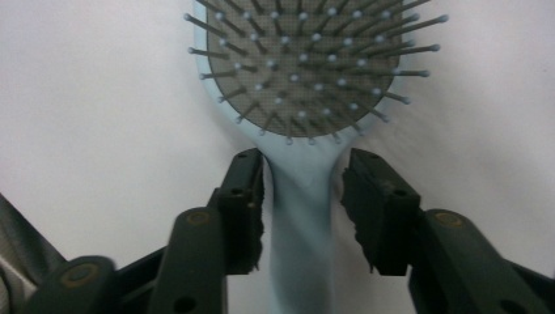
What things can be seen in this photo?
A hairbrush on a white surface, the black gripper fingers on either side of it, and some dark grey material at the left edge.
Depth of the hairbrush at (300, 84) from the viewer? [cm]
8.5 cm
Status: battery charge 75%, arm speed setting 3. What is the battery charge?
75%
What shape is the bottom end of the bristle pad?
The bottom end of the pad is rounded.
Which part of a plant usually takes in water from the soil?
The roots
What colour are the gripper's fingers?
The gripper's fingers are black.
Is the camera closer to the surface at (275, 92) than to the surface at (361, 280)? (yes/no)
yes
